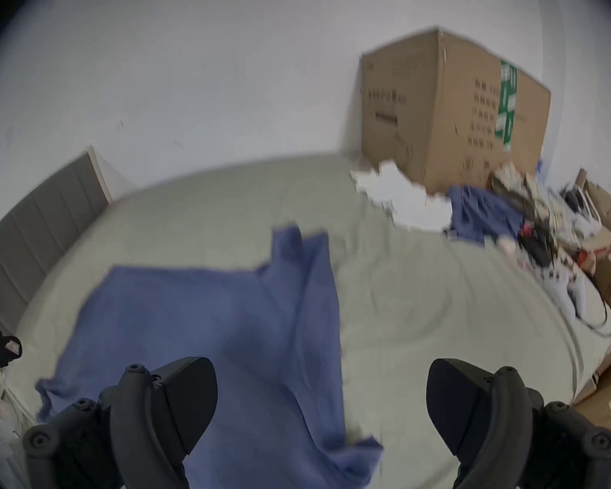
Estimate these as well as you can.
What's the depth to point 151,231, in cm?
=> Close to 58.5 cm.
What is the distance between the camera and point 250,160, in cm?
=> Somewhere near 106.0 cm.
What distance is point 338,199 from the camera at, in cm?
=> That's 61.7 cm.
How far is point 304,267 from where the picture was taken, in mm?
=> About 396 mm from the camera.
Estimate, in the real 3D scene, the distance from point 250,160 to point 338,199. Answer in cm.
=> Looks like 65.2 cm.
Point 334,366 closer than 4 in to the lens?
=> nope
